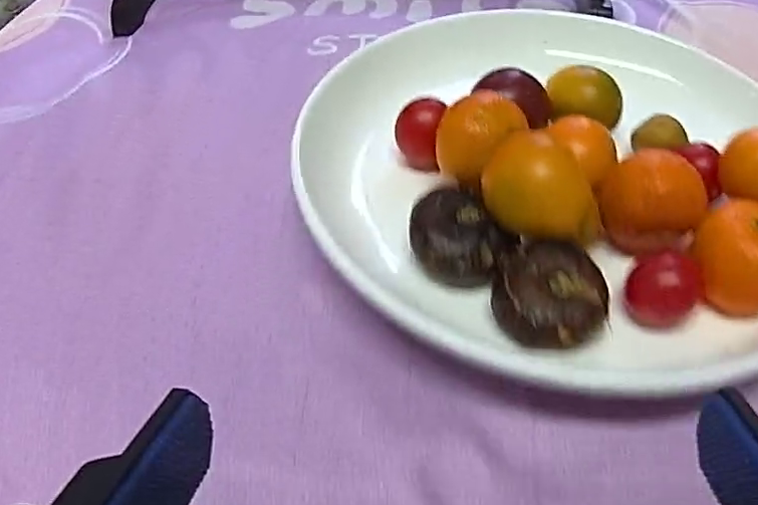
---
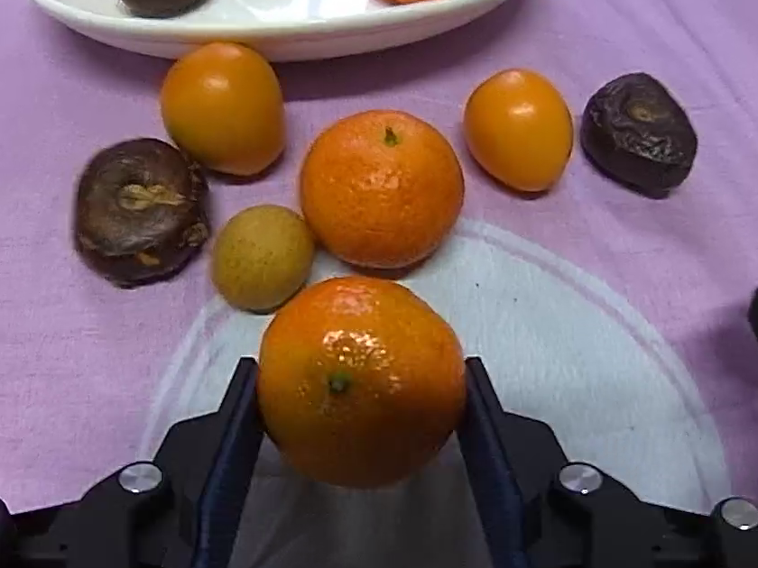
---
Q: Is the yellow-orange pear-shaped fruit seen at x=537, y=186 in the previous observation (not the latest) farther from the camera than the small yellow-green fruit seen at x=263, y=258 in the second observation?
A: Yes
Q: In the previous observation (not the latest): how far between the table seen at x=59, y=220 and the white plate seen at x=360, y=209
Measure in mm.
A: 149 millimeters
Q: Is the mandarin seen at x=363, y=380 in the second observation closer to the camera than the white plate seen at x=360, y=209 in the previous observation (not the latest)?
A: Yes
